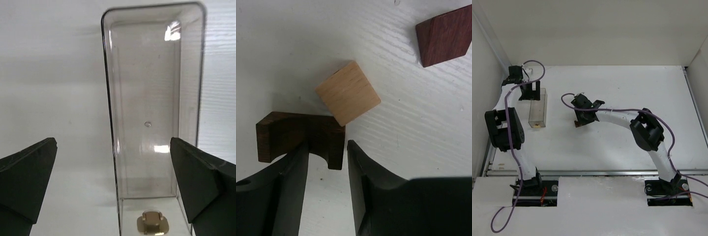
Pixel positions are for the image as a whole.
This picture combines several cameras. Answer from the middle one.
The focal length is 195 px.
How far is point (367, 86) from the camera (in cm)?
11.4
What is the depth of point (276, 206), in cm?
7.1
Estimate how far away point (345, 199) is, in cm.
17.7
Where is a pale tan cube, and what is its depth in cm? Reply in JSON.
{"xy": [348, 100], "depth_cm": 11.7}
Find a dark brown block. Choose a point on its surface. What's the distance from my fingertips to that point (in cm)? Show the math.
Where the fingertips would meet: at (327, 144), depth ≈ 14.9 cm
Dark brown block: at (299, 138), depth ≈ 14.4 cm
Forward = object depth − fingertip depth = 14.4 − 14.9 = -0.5 cm
Right of the fingertips ≈ -2.1 cm
Down from the fingertips ≈ -0.5 cm
Straight-line distance = √(forward² + right² + down²) = √((-0.5)² + (-2.1)² + (-0.5)²) = 2.2 cm
